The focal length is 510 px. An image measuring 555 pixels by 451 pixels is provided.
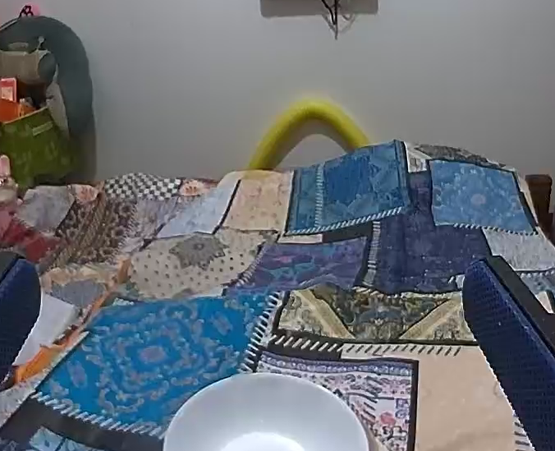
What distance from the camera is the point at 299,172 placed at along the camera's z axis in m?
1.14

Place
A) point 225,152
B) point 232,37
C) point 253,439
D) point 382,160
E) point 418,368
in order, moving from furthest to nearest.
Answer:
point 225,152, point 232,37, point 382,160, point 418,368, point 253,439

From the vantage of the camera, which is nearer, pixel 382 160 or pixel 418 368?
pixel 418 368

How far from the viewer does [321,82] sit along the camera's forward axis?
1753mm

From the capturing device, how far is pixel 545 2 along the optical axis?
1458mm

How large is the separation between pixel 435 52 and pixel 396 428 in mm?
1477

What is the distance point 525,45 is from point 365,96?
61.4cm

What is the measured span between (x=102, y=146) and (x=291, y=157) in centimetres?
81.6

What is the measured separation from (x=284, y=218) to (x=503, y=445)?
0.71 meters

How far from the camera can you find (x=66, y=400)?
0.50m

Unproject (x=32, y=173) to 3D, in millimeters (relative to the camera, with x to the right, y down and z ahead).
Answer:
(-903, -163, 1720)

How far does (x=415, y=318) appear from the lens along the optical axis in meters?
0.58

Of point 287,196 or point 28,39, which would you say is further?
point 28,39

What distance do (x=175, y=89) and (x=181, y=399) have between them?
156.0 cm

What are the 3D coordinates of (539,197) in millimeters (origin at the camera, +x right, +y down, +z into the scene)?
(645, -42, 1135)

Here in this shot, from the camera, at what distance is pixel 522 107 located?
5.380 feet

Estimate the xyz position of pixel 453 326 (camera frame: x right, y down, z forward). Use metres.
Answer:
(0.203, 0.123, 0.561)

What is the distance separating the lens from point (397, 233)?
87.4 centimetres

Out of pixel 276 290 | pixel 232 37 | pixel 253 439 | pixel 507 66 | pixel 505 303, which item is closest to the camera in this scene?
pixel 505 303

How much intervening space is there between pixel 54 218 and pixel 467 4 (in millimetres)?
1457

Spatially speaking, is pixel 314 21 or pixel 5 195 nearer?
pixel 5 195

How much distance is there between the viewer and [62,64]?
1787 mm

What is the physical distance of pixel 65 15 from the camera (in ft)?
6.00
